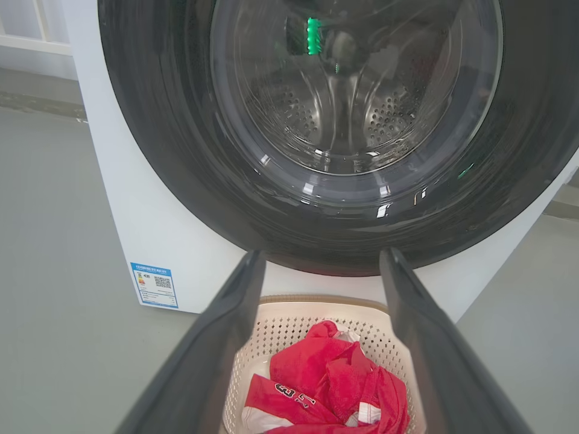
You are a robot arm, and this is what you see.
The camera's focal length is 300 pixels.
What's the as-the-crow-flies distance from the surface at column 93, row 246 to the surface at column 85, row 182 (mm)? Roughly is fine. Just the number. Answer: 264
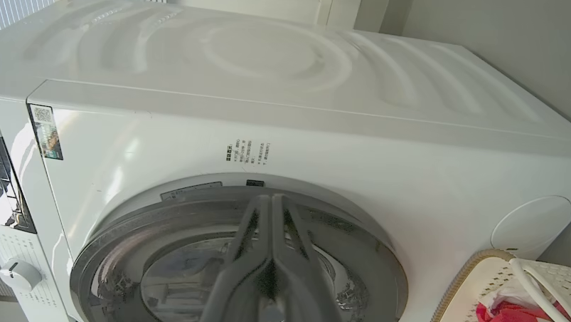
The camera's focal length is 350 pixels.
What's the as-the-crow-flies distance from the surface at column 508, row 202 to the surface at column 437, row 226 (mm)? Roughly is fine. Just the number. Answer: 86
